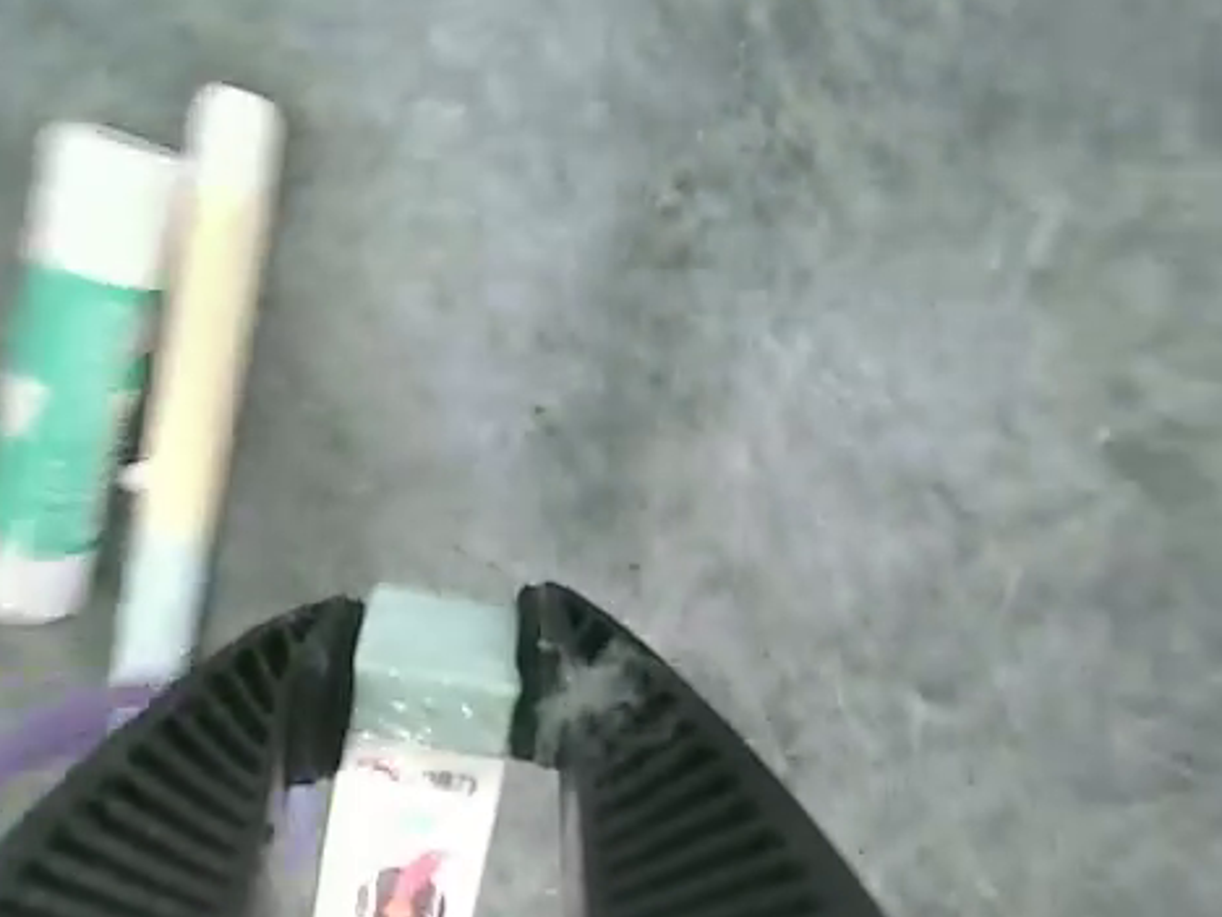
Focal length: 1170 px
Which of the green glue stick at pixel (61, 398) or the teal labelled stick at pixel (419, 813) would a wiper moving downward from the image's top border reach sooner?
=> the green glue stick
Nudging the green glue stick at pixel (61, 398) so it sits further from the image's vertical centre line means moving it which way, left or right?
=> left
If I tell someone standing where the camera is to look right of the teal labelled stick at pixel (419, 813) to find the green glue stick at pixel (61, 398), is that correct advice?
=> no
Stretching a string straight from the camera to each, which of the green glue stick at pixel (61, 398) or the teal labelled stick at pixel (419, 813) needs more string?
=> the green glue stick
Subtracting the camera distance of the teal labelled stick at pixel (419, 813) from that of the green glue stick at pixel (61, 398), is the result positive or negative?
=> positive
